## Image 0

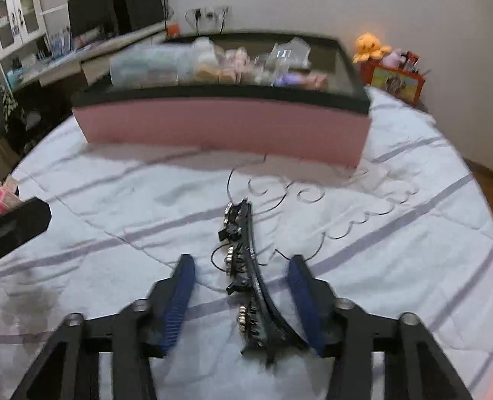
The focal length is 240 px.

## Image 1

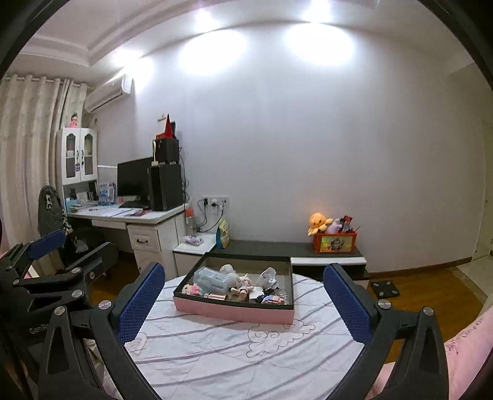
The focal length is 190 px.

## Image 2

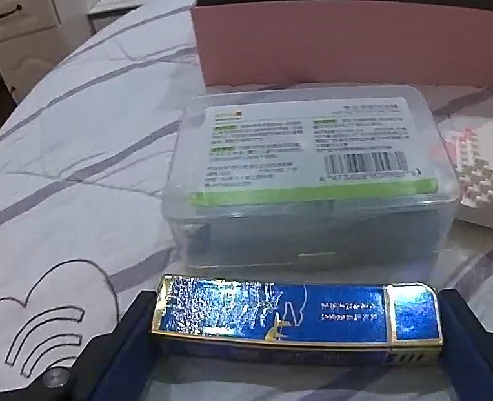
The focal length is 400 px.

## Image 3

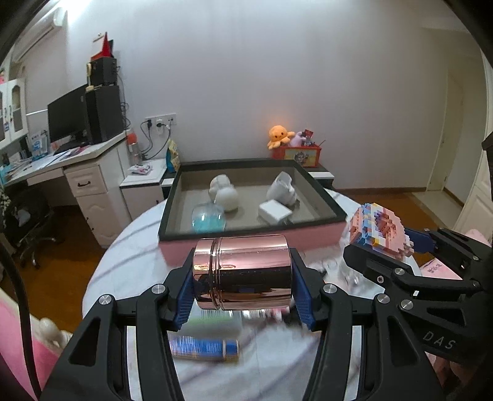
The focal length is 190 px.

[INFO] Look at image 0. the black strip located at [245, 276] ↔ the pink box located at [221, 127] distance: 109 mm
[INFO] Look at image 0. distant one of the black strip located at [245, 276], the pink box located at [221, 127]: the pink box
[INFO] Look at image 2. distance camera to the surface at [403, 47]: 167 mm
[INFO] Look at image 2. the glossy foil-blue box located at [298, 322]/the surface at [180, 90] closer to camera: the glossy foil-blue box located at [298, 322]
